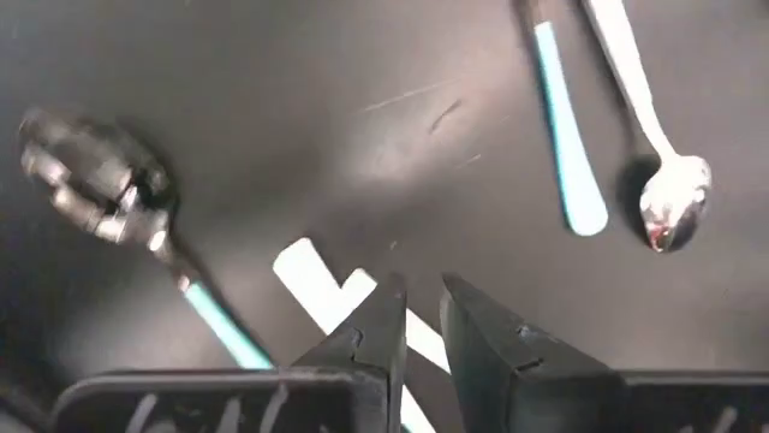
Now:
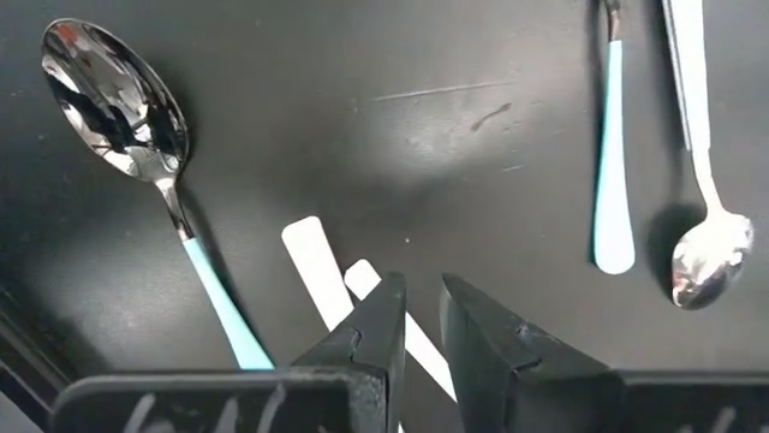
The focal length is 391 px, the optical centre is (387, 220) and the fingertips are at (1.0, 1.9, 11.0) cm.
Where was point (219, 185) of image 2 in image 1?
[208, 229]
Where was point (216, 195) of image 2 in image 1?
[208, 239]
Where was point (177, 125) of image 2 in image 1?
[160, 181]
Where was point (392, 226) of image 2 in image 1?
[376, 233]
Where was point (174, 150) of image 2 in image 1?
[162, 206]
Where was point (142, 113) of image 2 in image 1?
[127, 178]
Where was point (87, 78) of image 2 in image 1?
[71, 159]
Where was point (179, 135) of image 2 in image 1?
[164, 190]
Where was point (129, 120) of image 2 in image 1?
[115, 189]
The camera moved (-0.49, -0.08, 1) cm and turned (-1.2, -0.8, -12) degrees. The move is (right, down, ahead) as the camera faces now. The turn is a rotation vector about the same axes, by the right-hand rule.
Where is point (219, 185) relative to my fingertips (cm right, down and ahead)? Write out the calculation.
In image 1: (208, 229)
Lens distortion: small
With the camera's turn undone = (208, 229) rotated by (1.2, 0.8, 12) degrees = (217, 184)
Disparity in x = 217 - 219 = -2 px, too small to triangulate
Depth by eye ≈ 14.5 cm
Right of the camera = (x - centre x) × depth / focal length = (219 - 387) × 14.5 / 391 = -6.2 cm
Down from the camera = (y - centre y) × depth / focal length = (185 - 220) × 14.5 / 391 = -1.3 cm
From the fingertips = (right, down, depth) - fingertips = (-6.2, -1.3, 14.5) - (1.0, 1.9, 11.0) = (-7.2, -3.2, 3.5) cm
Between the fingers? no
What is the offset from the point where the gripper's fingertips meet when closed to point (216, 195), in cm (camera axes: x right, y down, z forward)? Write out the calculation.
In image 1: (208, 239)
Lens distortion: small
With the camera's turn undone = (208, 239) rotated by (1.2, 0.8, 12) degrees = (215, 194)
Disparity in x = 215 - 216 = -1 px, too small to triangulate
Depth by eye ≈ 14.6 cm
Right of the camera = (x - centre x) × depth / focal length = (216 - 387) × 14.6 / 391 = -6.4 cm
Down from the camera = (y - centre y) × depth / focal length = (195 - 220) × 14.6 / 391 = -0.9 cm
From the fingertips = (right, down, depth) - fingertips = (-6.4, -0.9, 14.6) - (1.0, 1.9, 11.0) = (-7.4, -2.8, 3.6) cm
Between the fingers? no
